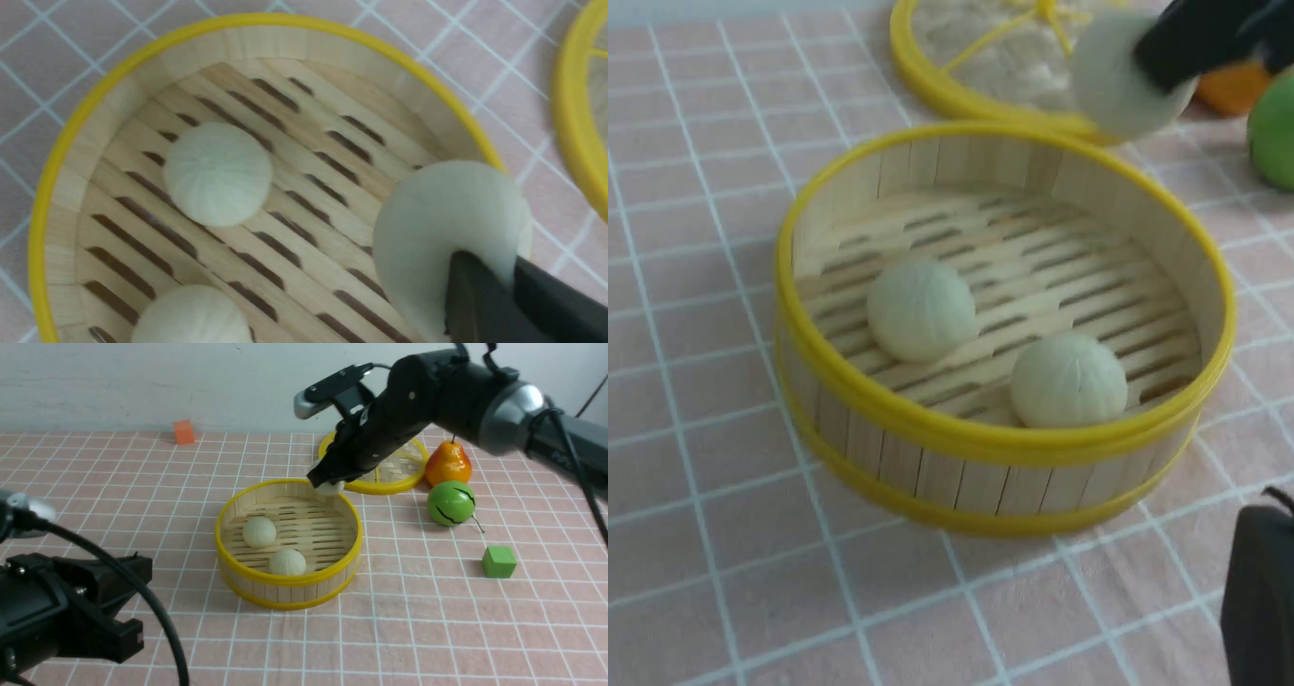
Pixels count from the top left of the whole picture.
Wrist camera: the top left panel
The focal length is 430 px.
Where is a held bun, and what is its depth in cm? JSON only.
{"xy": [441, 224], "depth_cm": 10.7}
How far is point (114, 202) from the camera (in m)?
0.224
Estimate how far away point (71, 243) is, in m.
0.214
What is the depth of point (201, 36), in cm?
22.9
